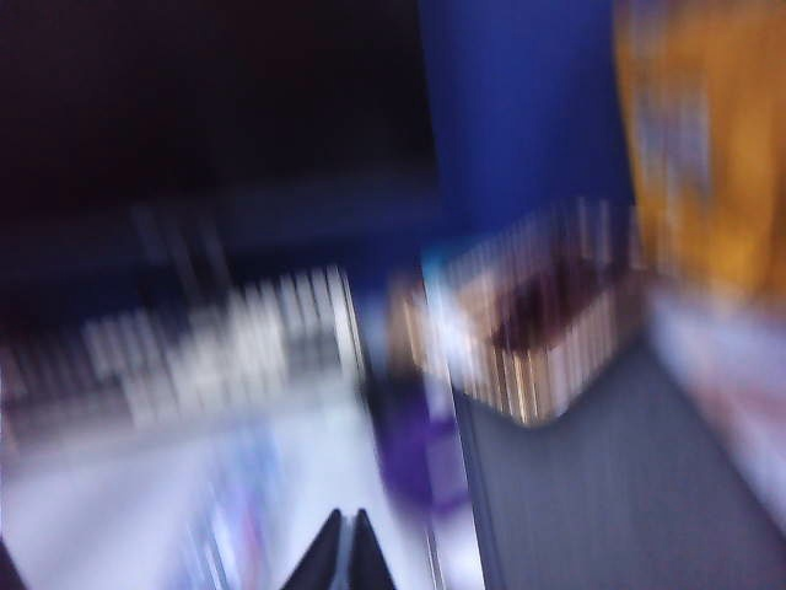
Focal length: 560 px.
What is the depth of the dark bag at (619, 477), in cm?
33.7
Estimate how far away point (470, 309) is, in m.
0.495
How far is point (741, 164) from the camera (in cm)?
51.8
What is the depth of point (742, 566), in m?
0.284
